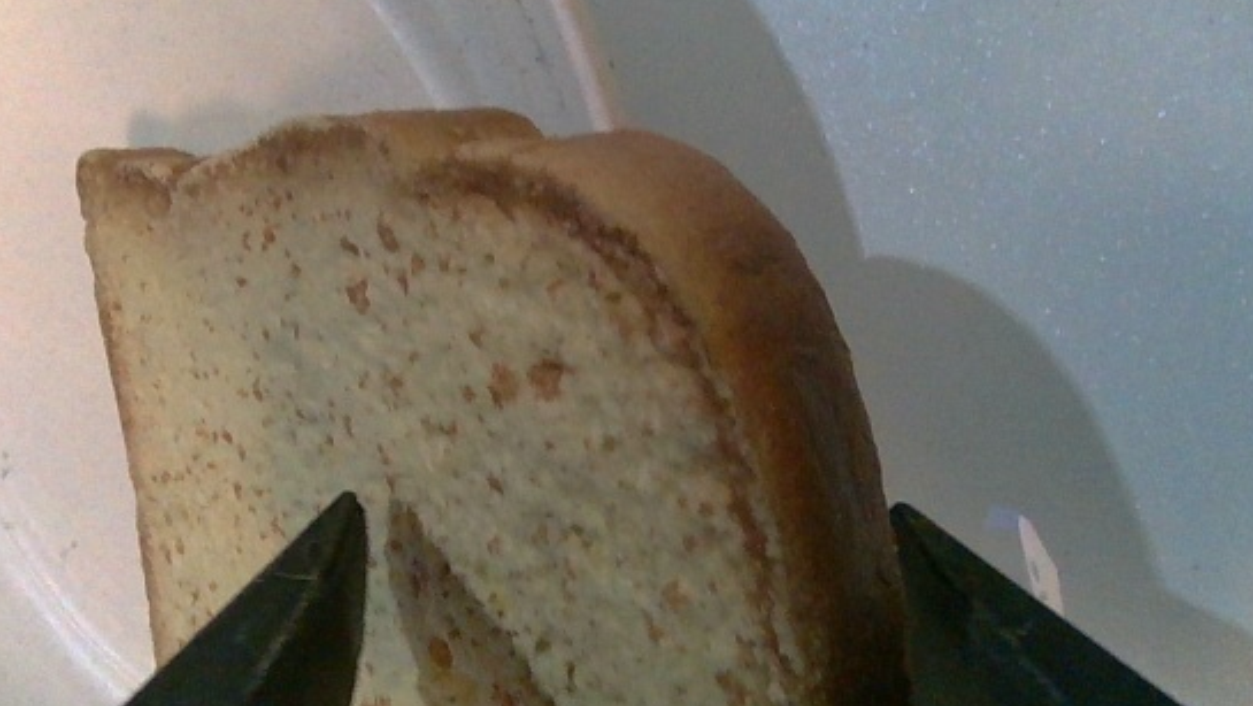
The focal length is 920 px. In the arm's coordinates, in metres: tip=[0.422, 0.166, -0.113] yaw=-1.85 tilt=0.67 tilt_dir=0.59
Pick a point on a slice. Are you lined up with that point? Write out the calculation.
Slice: pixel (541, 500)
Spot straight below the gripper: (612, 530)
Gap right in the picture ≈ 0.001 m
Gap up in the picture ≈ 0.008 m
Picture right, in the arm's axes = (cos(yaw), sin(yaw)) = (cos(-1.85), sin(-1.85)) = (-0.276, -0.961)
Picture up, in the arm's axes = (-sin(yaw), cos(yaw)) = (0.961, -0.276)
Move = gap right · picture right + gap up · picture up = 0.001 · (-0.276, -0.961) + 0.008 · (0.961, -0.276) = (0.007, -0.003) m
Goal = tip + move = (0.422, 0.166) + (0.007, -0.003) = (0.429, 0.163) m
Length of the move = √(0.007² + (-0.003)²) = 0.008 m
Lined up (within 0.02 m)? 0.008 < 0.02, so yes
